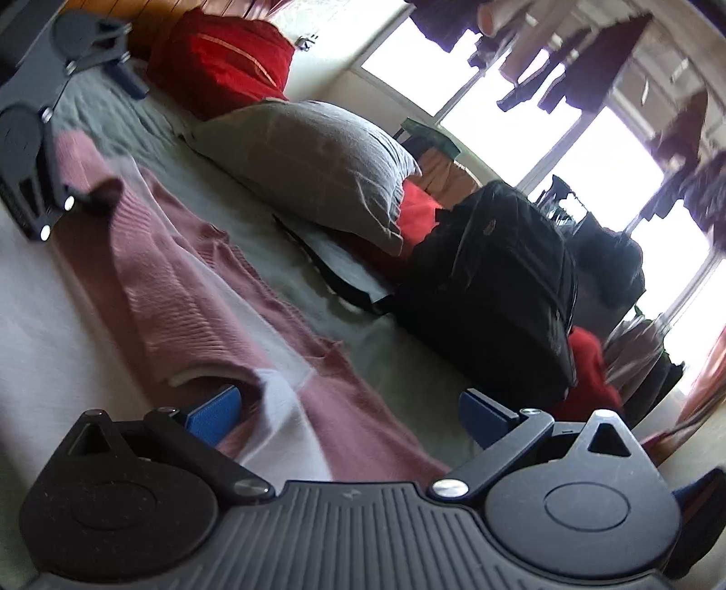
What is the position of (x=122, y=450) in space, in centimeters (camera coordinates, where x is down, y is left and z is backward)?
(3.3, 5.4, -6.2)

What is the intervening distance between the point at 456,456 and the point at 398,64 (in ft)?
8.78

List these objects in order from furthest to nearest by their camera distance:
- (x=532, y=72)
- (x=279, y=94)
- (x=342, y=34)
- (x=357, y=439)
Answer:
(x=342, y=34) > (x=532, y=72) > (x=279, y=94) > (x=357, y=439)

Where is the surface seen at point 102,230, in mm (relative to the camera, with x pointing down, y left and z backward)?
(-63, 192, -204)

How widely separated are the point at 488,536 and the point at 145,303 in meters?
0.20

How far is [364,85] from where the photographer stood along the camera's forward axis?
2.13m

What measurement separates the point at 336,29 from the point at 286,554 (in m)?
2.49

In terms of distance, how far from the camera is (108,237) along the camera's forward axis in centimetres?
20.5

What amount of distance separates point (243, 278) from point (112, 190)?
164 mm

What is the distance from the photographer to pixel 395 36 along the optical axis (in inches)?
77.80

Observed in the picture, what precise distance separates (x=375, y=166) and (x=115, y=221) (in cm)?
52.2

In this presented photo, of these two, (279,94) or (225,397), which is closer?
(225,397)

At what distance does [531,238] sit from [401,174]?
40.4cm

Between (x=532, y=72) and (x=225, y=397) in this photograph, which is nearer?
(x=225, y=397)

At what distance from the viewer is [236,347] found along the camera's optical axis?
183 mm

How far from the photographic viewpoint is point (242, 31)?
2.538 feet

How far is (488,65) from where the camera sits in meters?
1.68

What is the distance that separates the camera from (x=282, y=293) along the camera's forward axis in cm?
36.4

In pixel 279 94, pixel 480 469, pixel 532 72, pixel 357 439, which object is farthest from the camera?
pixel 532 72

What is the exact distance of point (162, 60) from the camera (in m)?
0.66

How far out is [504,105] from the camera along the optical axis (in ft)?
5.74

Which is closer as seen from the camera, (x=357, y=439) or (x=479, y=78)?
(x=357, y=439)

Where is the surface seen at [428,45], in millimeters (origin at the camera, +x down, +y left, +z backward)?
(-2025, -587, -1928)
